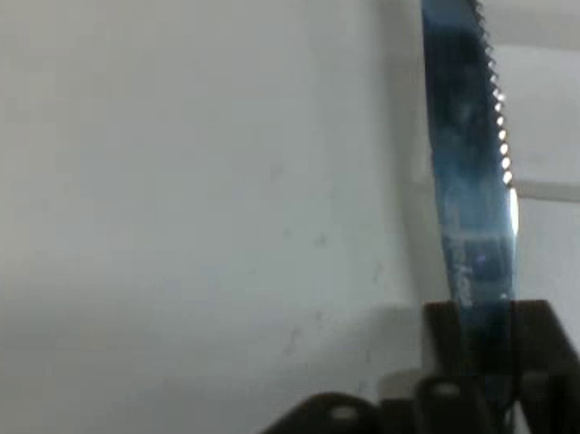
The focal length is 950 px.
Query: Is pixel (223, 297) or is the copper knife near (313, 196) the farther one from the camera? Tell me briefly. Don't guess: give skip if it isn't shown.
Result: skip
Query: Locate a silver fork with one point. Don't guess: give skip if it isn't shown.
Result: skip
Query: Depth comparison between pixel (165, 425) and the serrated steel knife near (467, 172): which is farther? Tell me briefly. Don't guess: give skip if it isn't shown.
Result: Pixel (165, 425), it's more distant.
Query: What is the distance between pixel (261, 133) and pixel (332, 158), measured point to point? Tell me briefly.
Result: I get 19 mm.
